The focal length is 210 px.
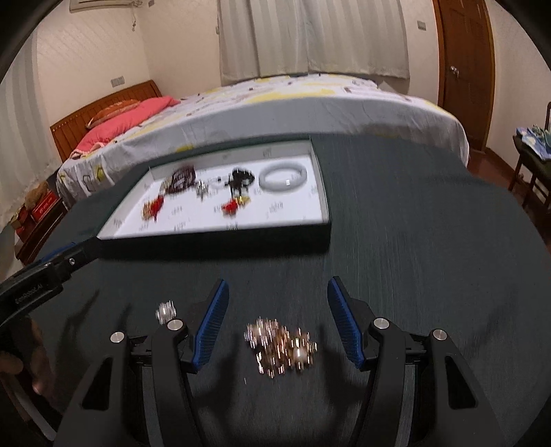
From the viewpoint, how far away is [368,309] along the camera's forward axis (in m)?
0.09

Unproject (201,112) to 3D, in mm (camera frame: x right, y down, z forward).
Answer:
(-256, -392, 588)

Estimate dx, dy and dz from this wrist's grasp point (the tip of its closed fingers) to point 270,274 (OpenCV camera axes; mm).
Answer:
(-8, 3, 58)

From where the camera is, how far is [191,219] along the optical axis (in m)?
0.26

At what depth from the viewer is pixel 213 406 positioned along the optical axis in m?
0.11

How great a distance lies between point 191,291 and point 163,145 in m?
0.61

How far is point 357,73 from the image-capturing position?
1.29 metres

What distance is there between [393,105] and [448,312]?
49.4cm

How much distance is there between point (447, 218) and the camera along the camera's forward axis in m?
0.20

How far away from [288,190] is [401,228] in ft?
0.48

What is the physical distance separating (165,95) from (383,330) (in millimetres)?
2583

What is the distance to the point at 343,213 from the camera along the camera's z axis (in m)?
0.23

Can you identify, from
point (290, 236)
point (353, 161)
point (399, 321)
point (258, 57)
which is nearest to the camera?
point (399, 321)

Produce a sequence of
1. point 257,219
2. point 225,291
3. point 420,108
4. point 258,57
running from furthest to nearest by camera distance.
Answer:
point 258,57, point 420,108, point 257,219, point 225,291

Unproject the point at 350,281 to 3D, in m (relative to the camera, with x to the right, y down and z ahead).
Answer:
(0.062, 0.043, 0.170)

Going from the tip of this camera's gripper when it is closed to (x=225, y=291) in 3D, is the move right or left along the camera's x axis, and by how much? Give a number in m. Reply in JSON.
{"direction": "left", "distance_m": 0.030}

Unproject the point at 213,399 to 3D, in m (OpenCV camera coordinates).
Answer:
(-0.047, 0.122, 0.111)

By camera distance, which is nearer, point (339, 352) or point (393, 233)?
point (339, 352)

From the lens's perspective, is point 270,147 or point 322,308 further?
point 270,147

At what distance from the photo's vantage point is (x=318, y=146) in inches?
15.73

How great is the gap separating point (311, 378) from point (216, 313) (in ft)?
0.28

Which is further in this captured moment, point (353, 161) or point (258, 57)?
point (258, 57)

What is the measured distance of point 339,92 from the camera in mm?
502

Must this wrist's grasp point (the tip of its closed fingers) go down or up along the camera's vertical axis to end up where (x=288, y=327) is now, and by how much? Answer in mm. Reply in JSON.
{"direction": "down", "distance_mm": 37}

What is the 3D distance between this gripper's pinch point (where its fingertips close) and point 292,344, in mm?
42

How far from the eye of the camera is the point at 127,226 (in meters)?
0.28

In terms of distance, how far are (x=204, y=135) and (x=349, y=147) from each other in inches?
16.11
